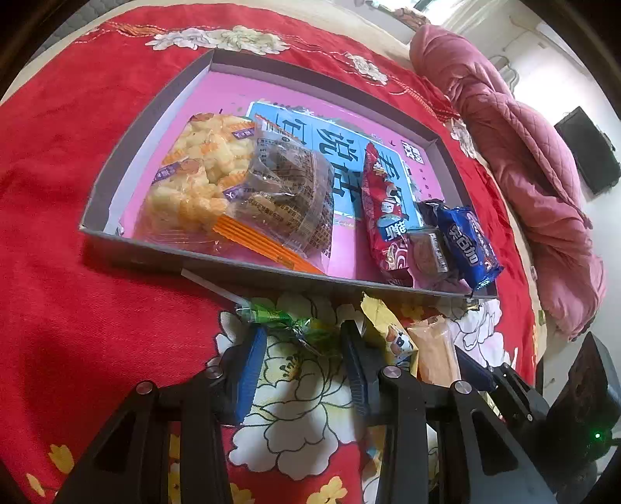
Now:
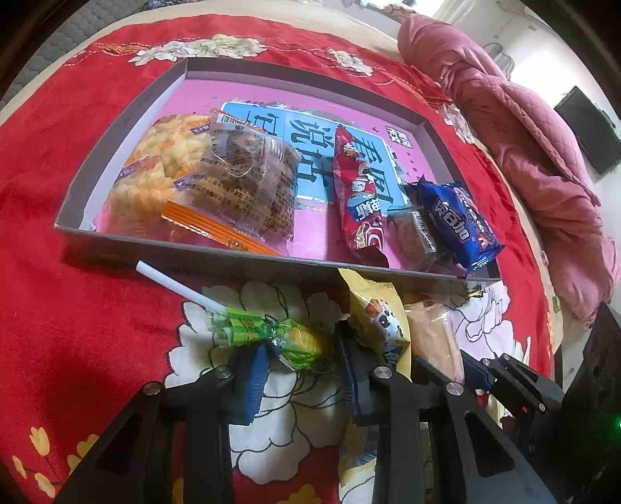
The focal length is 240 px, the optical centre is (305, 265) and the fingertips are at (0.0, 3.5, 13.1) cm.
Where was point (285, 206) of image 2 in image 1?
[327, 224]
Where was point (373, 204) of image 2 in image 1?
[400, 226]
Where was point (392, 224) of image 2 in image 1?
[409, 242]
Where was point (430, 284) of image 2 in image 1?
[437, 298]
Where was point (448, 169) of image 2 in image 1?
[456, 189]
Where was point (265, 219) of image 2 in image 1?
[309, 236]
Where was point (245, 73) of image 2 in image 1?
[268, 72]
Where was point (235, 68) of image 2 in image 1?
[259, 65]
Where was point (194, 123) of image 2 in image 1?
[234, 125]
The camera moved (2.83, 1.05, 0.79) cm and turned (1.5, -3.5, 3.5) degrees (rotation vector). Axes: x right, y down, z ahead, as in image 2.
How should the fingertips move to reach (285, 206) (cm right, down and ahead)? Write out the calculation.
Match in image 1: (327, 224)
Lens distortion: small
Corrected for the turn = (327, 224) rotated by (-1.5, 3.5, -3.5) degrees = (339, 228)
Shift in x = 339 − 285 = 54 px
Pixels from centre = 339 − 305 = 34 px
Depth = (focal length × move right − pixels from centre × move ahead) ÷ shift = (240 × 2.83 − 34 × 0.79) ÷ 54 = (679.2 − 26.86) ÷ 54 = 652.34 ÷ 54 = 12.1 cm
Right of the camera = (x − centre x) × depth ÷ focal length = (285 − 305) × 12.1 ÷ 240 = -1.0 cm
Down from the camera = (y − centre y) × depth ÷ focal length = (206 − 265) × 12.1 ÷ 240 = -3.0 cm
Offset = (right, down, depth) − fingertips = (-1.0, -3.0, 12.1) − (0.0, 3.5, 13.1) = (-1.0, -6.5, -1.0) cm
If I closed now, would that point be between the fingertips? no
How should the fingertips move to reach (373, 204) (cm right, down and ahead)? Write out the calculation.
Match in image 1: (400, 226)
Lens distortion: too large to triangulate
Depth ≈ 13.3 cm
Right of the camera ≈ 3.9 cm
Down from the camera ≈ -3.6 cm
Offset = (right, down, depth) − fingertips = (3.9, -3.6, 13.3) − (0.0, 3.5, 13.1) = (3.9, -7.1, 0.2) cm
If I closed now, would that point be between the fingertips? no
